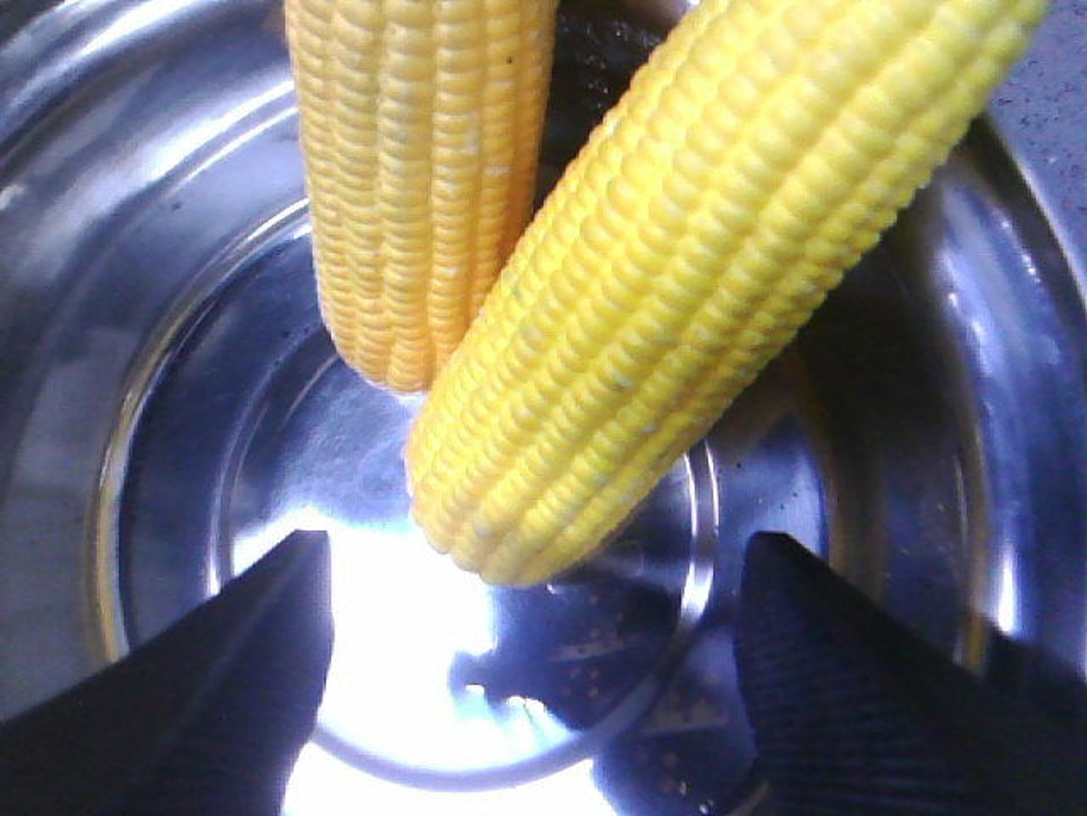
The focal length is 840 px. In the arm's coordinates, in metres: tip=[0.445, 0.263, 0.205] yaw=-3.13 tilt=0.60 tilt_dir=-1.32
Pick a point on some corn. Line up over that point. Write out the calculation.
Corn: at (756, 157)
Where the gripper would land: (600, 583)
Error right in the image ≈ 0.030 m
Error up in the image ≈ 0.064 m
Image right, in the arm's axes = (cos(yaw), sin(yaw)) = (cos(-3.13), sin(-3.13)) = (-1.000, -0.012)
Image up, in the arm's axes = (-sin(yaw), cos(yaw)) = (0.012, -1.000)
Move = error right × image right + error up × image up = 0.030 × (-1.000, -0.012) + 0.064 × (0.012, -1.000) = (-0.029, -0.064) m
New position = tip + move = (0.445, 0.263) + (-0.029, -0.064) = (0.416, 0.199) m
Distance to move = √((-0.029)² + (-0.064)²) = 0.070 m
Already lined up (within 0.02 m)? 0.070 ≥ 0.02, so no
